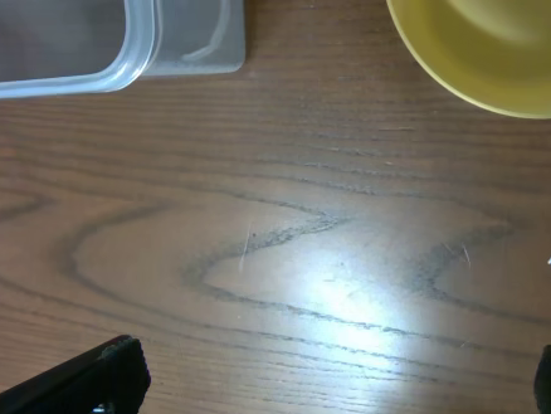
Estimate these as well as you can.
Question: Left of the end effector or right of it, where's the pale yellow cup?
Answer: Right.

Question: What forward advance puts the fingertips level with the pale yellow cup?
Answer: 12.1 cm.

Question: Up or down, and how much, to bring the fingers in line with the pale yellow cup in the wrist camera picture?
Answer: 6.4 cm up.

